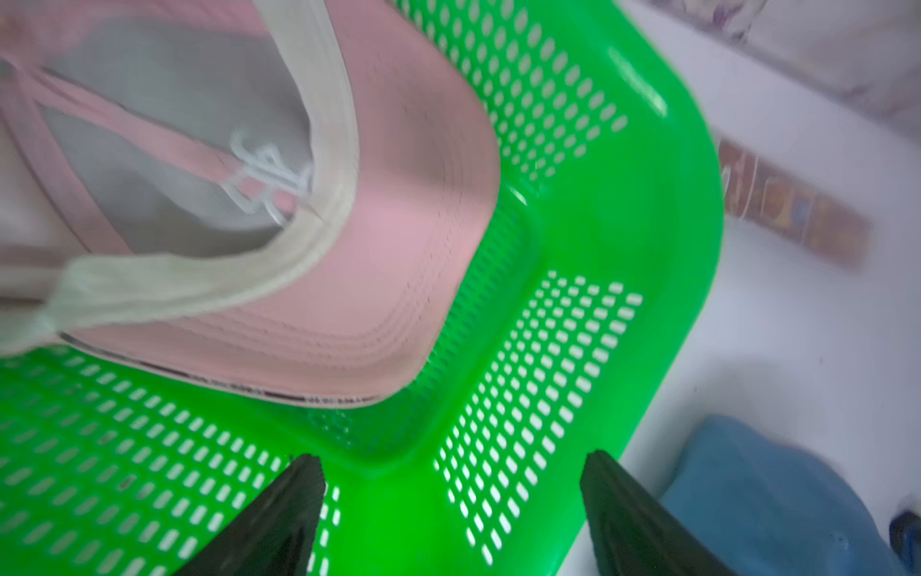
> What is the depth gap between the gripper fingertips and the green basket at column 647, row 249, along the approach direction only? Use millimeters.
Roughly 81 mm.
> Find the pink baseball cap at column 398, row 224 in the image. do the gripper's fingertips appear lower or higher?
In the image, the gripper's fingertips appear lower than the pink baseball cap at column 398, row 224.
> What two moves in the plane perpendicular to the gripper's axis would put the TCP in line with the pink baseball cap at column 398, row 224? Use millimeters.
Aligning the claw with the pink baseball cap at column 398, row 224 in the end effector's frame takes 30 mm left and 37 mm up.
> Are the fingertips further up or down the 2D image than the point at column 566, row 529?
In the 2D image, the fingertips appear further up.
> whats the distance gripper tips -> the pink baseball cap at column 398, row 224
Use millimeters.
The fingertips are 116 mm from the pink baseball cap at column 398, row 224.
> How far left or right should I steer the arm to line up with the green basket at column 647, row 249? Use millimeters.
About 91 mm right.
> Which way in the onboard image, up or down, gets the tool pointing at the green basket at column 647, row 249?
Up, in the image.
